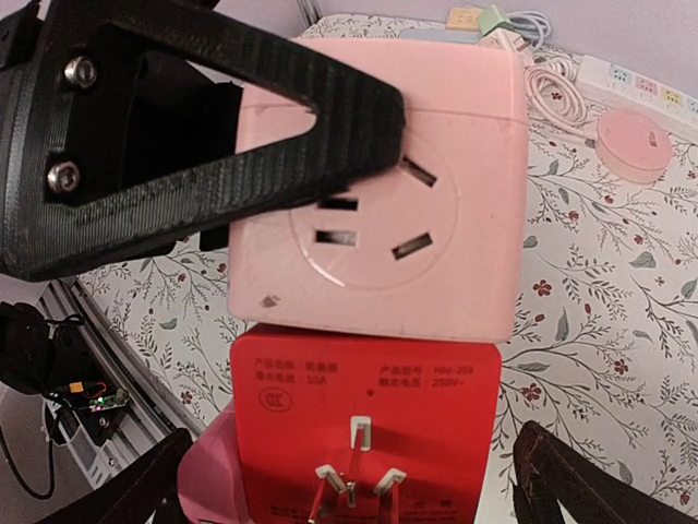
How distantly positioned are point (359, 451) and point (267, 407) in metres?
0.022

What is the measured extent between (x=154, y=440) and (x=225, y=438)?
33.1cm

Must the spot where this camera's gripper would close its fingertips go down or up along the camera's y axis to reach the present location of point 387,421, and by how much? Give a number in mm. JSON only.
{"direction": "up", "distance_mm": 18}

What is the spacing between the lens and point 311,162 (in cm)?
6.1

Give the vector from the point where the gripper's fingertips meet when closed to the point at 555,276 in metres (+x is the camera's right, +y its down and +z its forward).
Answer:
(0.191, -0.037, 0.219)

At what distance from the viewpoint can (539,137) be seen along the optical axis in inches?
15.51

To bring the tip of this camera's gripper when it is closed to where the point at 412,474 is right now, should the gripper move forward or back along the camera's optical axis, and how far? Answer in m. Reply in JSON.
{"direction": "back", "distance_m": 0.018}

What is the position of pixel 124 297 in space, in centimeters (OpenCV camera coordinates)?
(-29.5, 4.9, 42.4)

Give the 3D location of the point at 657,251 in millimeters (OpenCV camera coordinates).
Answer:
(316, -9, 293)

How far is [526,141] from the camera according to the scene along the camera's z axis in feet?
0.207

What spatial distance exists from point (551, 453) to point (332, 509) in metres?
0.055

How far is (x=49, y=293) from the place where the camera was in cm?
47.4

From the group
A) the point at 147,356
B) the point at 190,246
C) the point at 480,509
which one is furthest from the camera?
the point at 190,246

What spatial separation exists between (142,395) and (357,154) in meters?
0.406

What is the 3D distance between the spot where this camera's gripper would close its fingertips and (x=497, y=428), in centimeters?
22.4

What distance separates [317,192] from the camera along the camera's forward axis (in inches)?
2.49

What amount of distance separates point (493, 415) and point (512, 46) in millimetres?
468

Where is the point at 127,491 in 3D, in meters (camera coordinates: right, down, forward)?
(-0.048, 0.050, 0.059)

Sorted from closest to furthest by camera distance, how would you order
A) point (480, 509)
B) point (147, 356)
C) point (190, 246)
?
point (480, 509), point (147, 356), point (190, 246)

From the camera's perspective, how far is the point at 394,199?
65 mm

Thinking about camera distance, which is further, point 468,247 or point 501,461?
point 501,461

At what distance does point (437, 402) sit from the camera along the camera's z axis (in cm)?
7.2

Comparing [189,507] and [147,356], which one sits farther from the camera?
[147,356]

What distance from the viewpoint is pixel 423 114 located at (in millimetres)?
63

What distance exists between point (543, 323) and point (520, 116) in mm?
284

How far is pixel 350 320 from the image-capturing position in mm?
68

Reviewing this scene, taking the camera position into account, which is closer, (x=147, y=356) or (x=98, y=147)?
(x=98, y=147)
